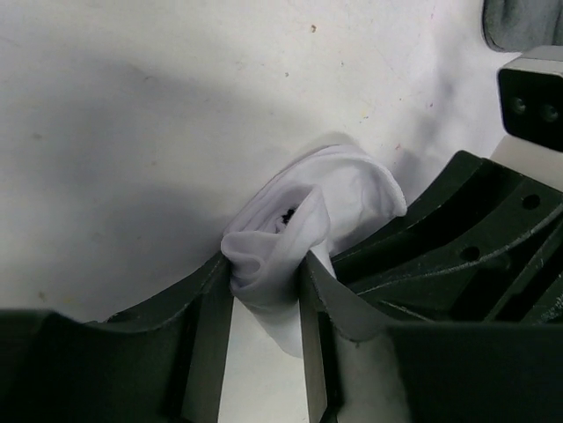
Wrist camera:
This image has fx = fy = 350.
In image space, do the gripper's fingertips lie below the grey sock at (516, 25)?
Yes.
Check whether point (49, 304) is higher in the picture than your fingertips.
No.
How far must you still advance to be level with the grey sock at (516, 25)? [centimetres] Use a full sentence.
Projected onto the approach axis, the distance from the fingertips to the grey sock at (516, 25) comes to 19 centimetres.
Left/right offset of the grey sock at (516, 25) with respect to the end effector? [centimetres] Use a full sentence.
For the fingers to line up with the grey sock at (516, 25), the hand should shift 18 centimetres right.
